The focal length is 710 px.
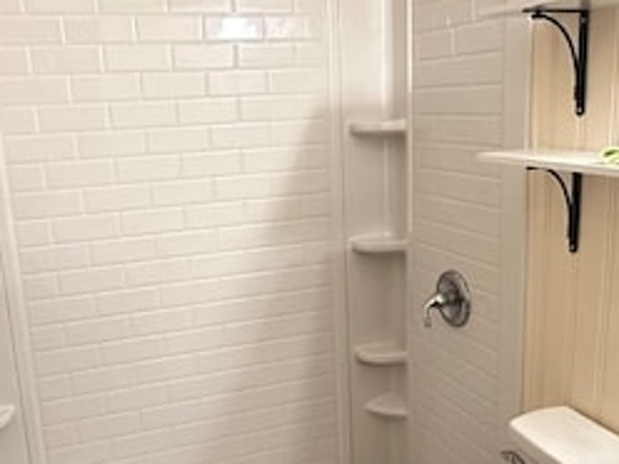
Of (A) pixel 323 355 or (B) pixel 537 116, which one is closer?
(B) pixel 537 116

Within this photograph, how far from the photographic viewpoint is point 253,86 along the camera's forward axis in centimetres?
228

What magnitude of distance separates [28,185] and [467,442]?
1530 millimetres

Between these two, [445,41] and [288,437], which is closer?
[445,41]

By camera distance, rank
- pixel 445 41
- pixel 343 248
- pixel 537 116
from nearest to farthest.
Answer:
1. pixel 537 116
2. pixel 445 41
3. pixel 343 248

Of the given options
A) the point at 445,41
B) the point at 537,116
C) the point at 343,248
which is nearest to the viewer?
the point at 537,116

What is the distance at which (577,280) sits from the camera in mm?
1678

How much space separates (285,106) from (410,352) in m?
0.95

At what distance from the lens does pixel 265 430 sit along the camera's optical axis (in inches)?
98.9

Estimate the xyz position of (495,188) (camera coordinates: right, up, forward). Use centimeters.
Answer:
(49, 11, 192)

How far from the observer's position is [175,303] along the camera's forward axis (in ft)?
7.64

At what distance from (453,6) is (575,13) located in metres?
0.50

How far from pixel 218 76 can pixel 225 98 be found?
7 cm

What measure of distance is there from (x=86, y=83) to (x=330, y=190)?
2.78 feet

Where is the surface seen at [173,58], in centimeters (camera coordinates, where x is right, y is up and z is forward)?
(-41, 52, 219)

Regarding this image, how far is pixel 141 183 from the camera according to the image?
7.31 ft

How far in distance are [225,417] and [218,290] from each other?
0.46m

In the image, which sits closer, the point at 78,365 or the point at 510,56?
the point at 510,56

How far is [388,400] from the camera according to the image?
8.61ft

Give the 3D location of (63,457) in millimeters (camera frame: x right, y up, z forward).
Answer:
(-804, -740, 2292)

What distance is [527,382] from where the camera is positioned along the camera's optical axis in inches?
73.3

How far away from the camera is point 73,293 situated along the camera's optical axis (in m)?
2.22

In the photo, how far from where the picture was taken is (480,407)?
6.81 feet
